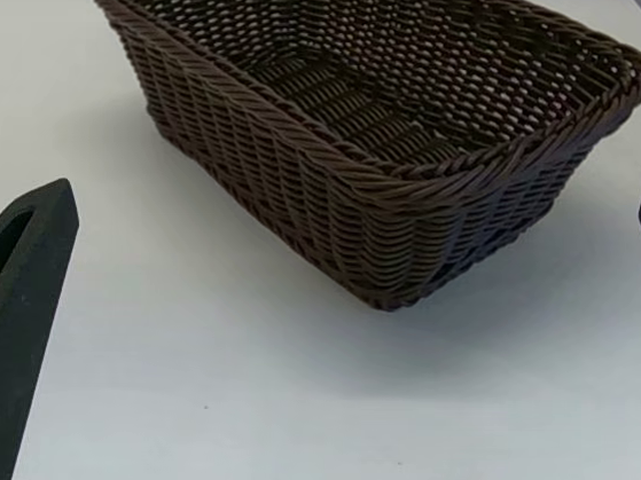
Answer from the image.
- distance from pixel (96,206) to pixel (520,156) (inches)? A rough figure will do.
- They're about 10 inches apart.
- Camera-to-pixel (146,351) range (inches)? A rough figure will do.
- Looks like 15 inches.
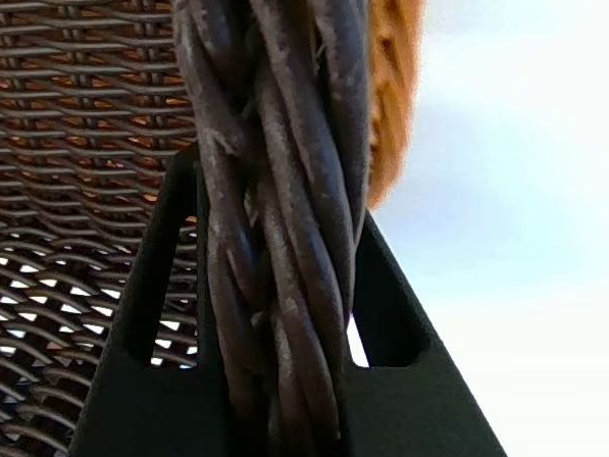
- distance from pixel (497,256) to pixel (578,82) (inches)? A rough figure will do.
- They're about 4 inches apart.
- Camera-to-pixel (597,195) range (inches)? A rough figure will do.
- Looks like 16 inches.
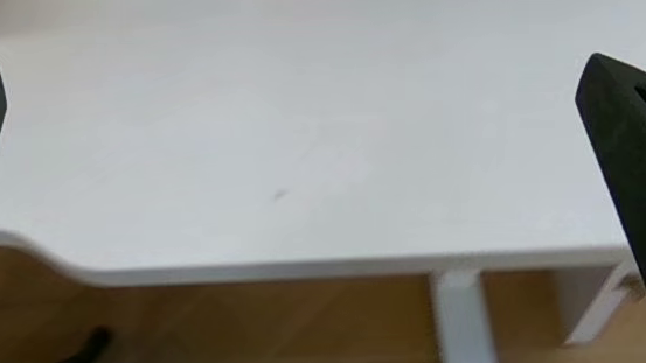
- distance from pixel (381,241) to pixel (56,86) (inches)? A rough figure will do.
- They're about 8 inches apart.
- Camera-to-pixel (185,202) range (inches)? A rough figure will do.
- Looks like 16 inches.
